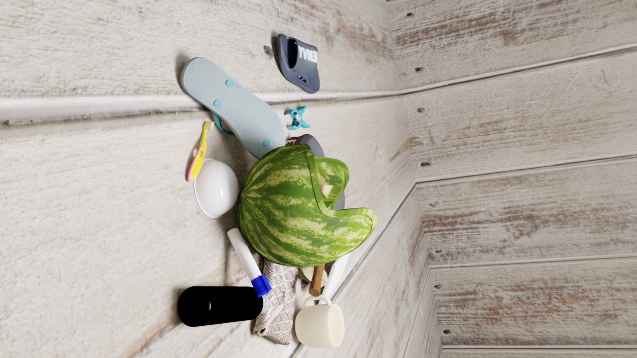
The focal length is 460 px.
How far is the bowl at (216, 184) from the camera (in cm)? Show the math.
Edge pixels: (213, 159), (213, 218)
True span across the line of sight ~ 10.8 cm
Span in the image = 218 - 159 = 59 px
Distance from the camera = focal length * true span / span in the image = 460 * 10.8 / 59 = 84.2 cm
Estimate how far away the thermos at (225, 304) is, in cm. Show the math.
Edge pixels: (177, 306), (263, 306)
True span across the line of sight ~ 15.2 cm
Span in the image = 263 - 177 = 86 px
Distance from the camera = focal length * true span / span in the image = 460 * 15.2 / 86 = 81.3 cm
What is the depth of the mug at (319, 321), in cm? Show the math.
Edge pixels: (321, 294), (321, 347)
True span across the line of sight ~ 12.5 cm
Span in the image = 347 - 294 = 53 px
Distance from the camera = focal length * true span / span in the image = 460 * 12.5 / 53 = 108.5 cm
